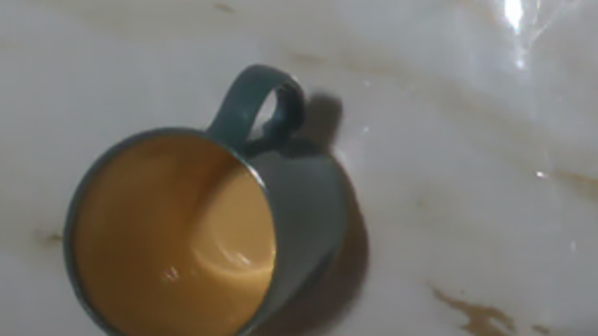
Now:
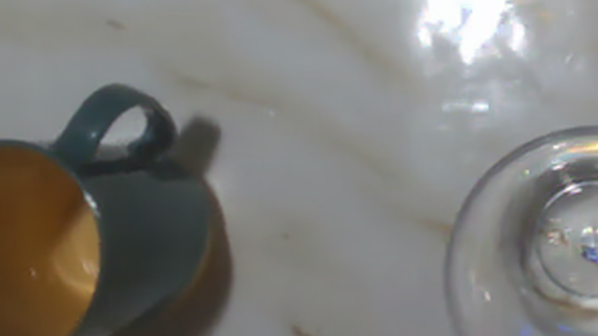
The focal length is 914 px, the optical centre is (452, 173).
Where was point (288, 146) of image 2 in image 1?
[412, 113]
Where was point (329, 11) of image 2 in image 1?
out of view
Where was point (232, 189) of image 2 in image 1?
[359, 161]
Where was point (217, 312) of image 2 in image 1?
[357, 284]
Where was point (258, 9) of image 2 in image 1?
out of view
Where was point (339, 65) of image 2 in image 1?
[456, 26]
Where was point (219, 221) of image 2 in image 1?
[350, 194]
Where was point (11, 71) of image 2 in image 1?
[124, 65]
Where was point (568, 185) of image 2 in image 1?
out of view
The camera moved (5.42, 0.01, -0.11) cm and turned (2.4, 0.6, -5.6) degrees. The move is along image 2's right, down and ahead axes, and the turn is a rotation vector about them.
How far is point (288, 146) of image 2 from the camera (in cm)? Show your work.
Match in image 1: (412, 113)
Lens distortion: small
With the camera's turn undone = (412, 113) rotated by (-2.4, -0.6, 5.6) degrees = (407, 147)
Shift in x = 407 − 288 = 119 px
Pixels from centre = 407 − 452 = -45 px
Depth = (focal length × move right − pixels from centre × move ahead) / shift = (914 × 5.42 − (-45) × (-0.11)) / 119 = (4953.88 − 4.95) / 119 = 4948.93 / 119 = 41.6 cm
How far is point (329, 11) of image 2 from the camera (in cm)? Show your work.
Match in image 1: out of view, so can't triangulate
Depth ≈ 41.7 cm
